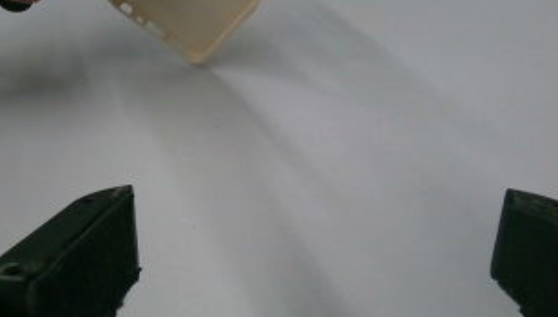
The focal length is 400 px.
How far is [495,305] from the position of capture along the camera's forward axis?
164 millimetres

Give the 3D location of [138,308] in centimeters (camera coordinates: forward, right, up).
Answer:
(19.3, -7.0, -7.5)

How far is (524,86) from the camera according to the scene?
0.759 feet

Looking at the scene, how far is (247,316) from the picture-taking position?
181mm

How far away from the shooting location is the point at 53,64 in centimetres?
34.5

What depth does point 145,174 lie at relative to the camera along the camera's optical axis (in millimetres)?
246

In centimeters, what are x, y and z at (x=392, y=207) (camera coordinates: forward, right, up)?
(20.1, 5.8, -2.5)

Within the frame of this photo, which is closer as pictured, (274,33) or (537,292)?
(537,292)

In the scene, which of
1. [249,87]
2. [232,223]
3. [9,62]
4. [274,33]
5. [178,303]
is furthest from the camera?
[9,62]

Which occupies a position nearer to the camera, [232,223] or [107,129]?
[232,223]

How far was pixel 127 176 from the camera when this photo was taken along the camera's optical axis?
0.25 m

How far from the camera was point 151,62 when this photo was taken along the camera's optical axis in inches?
12.51

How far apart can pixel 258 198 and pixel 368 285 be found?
0.248 feet

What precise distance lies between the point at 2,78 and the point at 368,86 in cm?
31.7

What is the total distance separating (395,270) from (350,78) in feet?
0.44

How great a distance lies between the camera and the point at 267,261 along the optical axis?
195 mm

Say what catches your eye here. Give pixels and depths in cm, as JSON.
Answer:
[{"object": "case", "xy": [203, 0], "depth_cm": 24.9}]

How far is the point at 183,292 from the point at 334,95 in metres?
0.15
